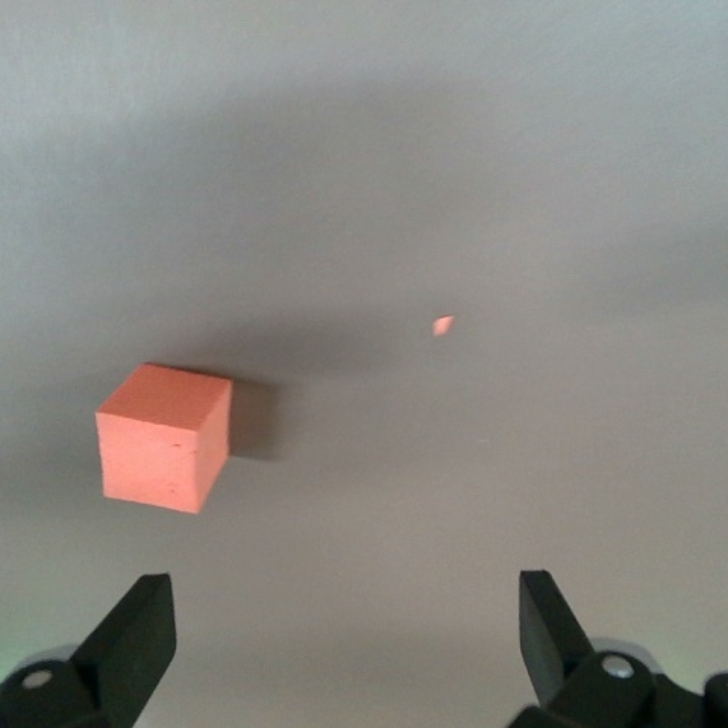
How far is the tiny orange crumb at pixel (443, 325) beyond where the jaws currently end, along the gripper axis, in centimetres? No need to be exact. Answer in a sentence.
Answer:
For the fingertips to be even with the tiny orange crumb at pixel (443, 325), the arm must advance 18cm.
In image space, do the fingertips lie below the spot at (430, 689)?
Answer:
No.
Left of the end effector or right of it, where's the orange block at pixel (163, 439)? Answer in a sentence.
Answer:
The orange block at pixel (163, 439) lies to the gripper's left.
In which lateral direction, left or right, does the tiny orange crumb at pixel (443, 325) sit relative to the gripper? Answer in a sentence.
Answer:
To grasp the tiny orange crumb at pixel (443, 325), the jaws have to slide right.
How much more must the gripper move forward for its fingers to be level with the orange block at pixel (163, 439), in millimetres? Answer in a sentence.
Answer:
To be level with the orange block at pixel (163, 439), the gripper must still advance 167mm.
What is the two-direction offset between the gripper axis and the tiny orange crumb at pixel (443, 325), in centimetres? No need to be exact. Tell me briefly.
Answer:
The gripper should go 5cm to the right and 6cm up.
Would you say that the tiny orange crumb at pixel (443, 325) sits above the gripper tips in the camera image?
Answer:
Yes.
